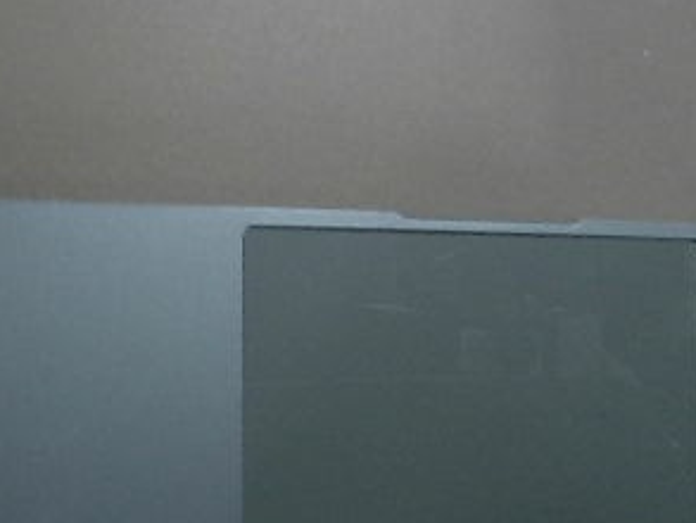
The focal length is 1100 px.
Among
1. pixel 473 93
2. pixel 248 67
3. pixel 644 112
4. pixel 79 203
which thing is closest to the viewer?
pixel 79 203

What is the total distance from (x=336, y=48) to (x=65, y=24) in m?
0.068

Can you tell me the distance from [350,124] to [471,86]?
37 mm

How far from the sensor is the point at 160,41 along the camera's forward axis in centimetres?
26.6

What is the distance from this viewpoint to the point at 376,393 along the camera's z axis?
0.912 ft

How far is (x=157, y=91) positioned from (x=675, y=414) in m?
0.169

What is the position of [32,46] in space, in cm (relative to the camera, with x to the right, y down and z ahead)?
(-7.2, -4.9, 25.5)

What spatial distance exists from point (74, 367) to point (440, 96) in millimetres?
119

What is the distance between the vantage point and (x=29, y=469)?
9.64 inches

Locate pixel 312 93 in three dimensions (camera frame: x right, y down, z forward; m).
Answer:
(-0.009, -0.042, 0.281)

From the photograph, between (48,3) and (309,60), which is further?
(309,60)

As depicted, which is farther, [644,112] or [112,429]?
[644,112]

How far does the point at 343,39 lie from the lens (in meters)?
0.285

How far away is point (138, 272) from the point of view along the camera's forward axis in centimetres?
25.6

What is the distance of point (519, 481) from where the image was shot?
0.293 metres

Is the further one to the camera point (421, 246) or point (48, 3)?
point (421, 246)

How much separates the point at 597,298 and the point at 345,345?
76 mm

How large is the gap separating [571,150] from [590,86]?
0.75 inches

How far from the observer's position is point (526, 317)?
29.6 cm

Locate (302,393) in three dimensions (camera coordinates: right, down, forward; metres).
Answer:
(-0.011, 0.032, 0.271)

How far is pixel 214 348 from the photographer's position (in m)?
0.262

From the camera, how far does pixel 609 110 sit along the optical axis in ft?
1.037

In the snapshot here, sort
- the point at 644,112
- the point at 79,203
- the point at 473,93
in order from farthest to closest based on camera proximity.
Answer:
the point at 644,112 → the point at 473,93 → the point at 79,203
